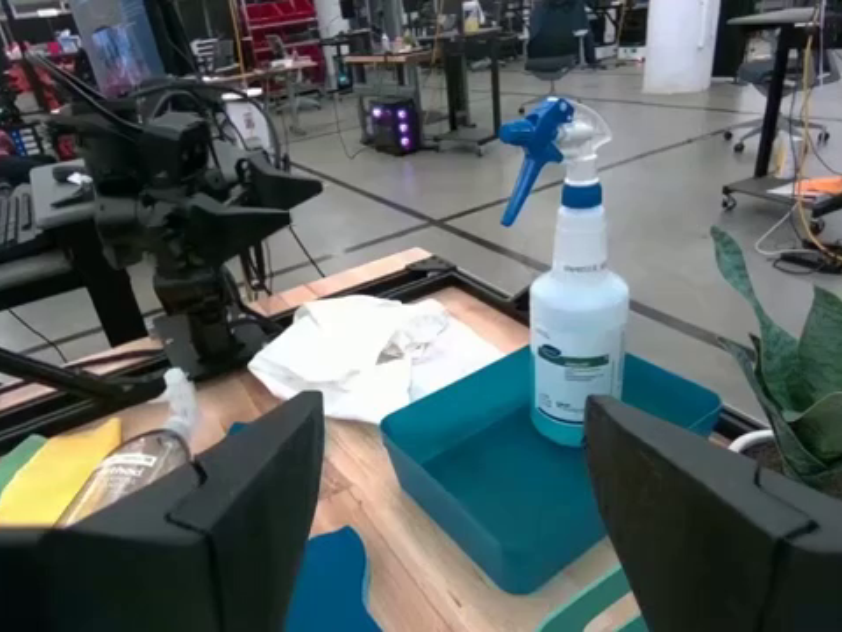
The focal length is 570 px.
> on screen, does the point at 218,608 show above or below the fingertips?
Below.
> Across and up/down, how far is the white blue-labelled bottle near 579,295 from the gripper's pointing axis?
14.1 centimetres to the right; 9.8 centimetres down.
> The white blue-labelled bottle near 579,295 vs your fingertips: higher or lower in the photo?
Higher.
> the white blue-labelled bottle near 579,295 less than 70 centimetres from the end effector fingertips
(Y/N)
Y.
